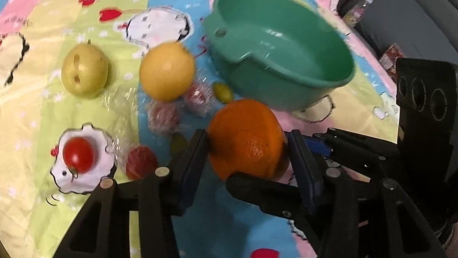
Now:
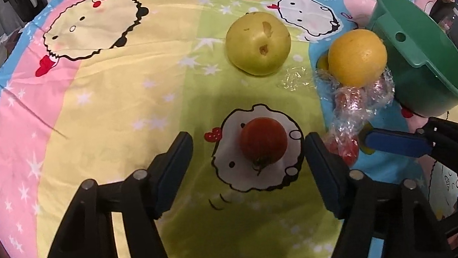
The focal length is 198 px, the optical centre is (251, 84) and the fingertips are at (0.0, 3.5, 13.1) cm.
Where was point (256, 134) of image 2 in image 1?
[67, 152]
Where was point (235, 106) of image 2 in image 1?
[67, 127]
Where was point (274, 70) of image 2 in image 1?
[98, 92]
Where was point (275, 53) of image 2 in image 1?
[85, 80]
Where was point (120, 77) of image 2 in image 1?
[8, 109]
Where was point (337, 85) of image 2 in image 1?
[153, 99]
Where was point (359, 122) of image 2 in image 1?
[170, 135]
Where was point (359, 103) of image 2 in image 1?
[164, 116]
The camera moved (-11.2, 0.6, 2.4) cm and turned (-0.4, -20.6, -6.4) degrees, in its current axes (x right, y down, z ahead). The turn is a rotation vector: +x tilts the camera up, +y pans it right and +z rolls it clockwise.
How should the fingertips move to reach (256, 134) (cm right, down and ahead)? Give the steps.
Same point in image 1: (67, 152)
Lens distortion: too large to triangulate
Estimated depth: about 12.3 cm
Right of the camera = (x - centre x) * depth / focal length = (256 - 251) * 12.3 / 198 = 0.3 cm
Down from the camera = (y - centre y) * depth / focal length = (134 - 84) * 12.3 / 198 = 3.1 cm
From the fingertips = (right, down, depth) - fingertips = (0.3, 3.1, 12.3) - (0.0, 3.5, 13.1) = (0.3, -0.4, -0.8) cm
Between the fingers? yes
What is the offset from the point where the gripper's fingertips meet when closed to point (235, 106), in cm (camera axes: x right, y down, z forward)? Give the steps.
Same point in image 1: (67, 127)
Lens distortion: too large to triangulate
Estimated depth: about 15.6 cm
Right of the camera = (x - centre x) * depth / focal length = (235 - 251) * 15.6 / 198 = -1.3 cm
Down from the camera = (y - centre y) * depth / focal length = (106 - 84) * 15.6 / 198 = 1.7 cm
From the fingertips = (right, down, depth) - fingertips = (-1.3, 1.7, 15.6) - (0.0, 3.5, 13.1) = (-1.3, -1.8, 2.5) cm
Between the fingers? no
